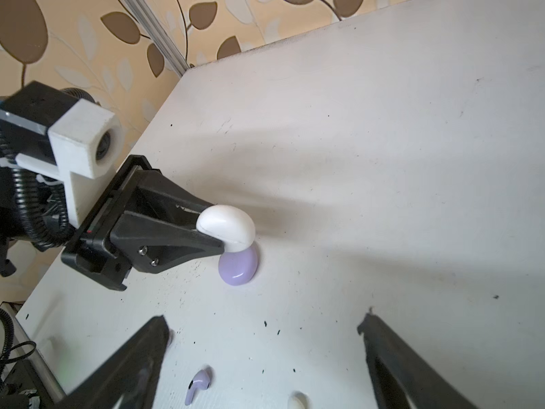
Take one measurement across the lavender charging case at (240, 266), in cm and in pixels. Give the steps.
Physical size ≈ 4.9 cm
Edges: (219, 273), (259, 260)
Size in the image = sqrt((259 - 219)^2 + (273 - 260)^2) = 42 px
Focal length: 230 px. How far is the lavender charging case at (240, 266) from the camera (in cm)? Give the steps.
Distance = focal length * physical size / size in the image = 230 * 4.9 / 42 = 26.8 cm
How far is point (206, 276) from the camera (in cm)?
29.6
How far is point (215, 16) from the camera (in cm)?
59.1
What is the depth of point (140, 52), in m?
0.667
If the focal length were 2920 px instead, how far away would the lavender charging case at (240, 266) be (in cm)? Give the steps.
Distance = focal length * physical size / size in the image = 2920 * 4.9 / 42 = 340.7 cm
